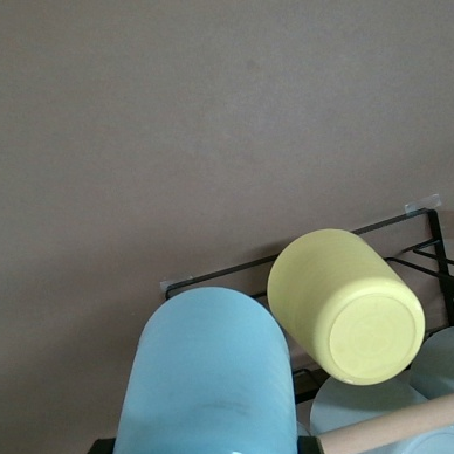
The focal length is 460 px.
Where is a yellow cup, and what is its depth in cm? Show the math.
Pixel: (348, 307)
Edge pixels: (303, 350), (387, 265)
Apparent span = √((387 - 303)² + (350 - 265)²) = 120 px
Actual span ≈ 6.1 cm
Distance = focal length · actual span / apparent span = 460 · 6.1 / 120 = 23.4 cm
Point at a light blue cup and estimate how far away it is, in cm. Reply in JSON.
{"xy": [205, 451], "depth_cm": 12.5}
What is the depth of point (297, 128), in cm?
35.0
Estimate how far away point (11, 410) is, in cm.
38.1
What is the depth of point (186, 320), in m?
0.186
